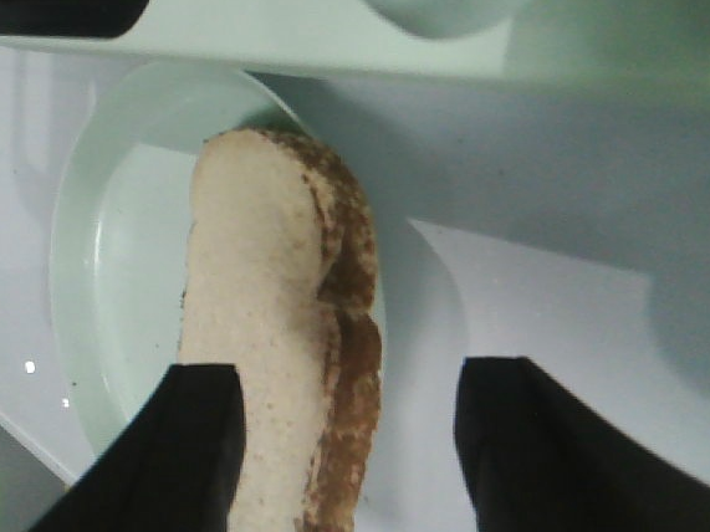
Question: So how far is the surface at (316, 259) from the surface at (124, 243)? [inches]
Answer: ~6.3 inches

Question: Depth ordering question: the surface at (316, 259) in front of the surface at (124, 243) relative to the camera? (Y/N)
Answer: Y

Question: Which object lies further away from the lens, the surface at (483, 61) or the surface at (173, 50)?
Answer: the surface at (173, 50)

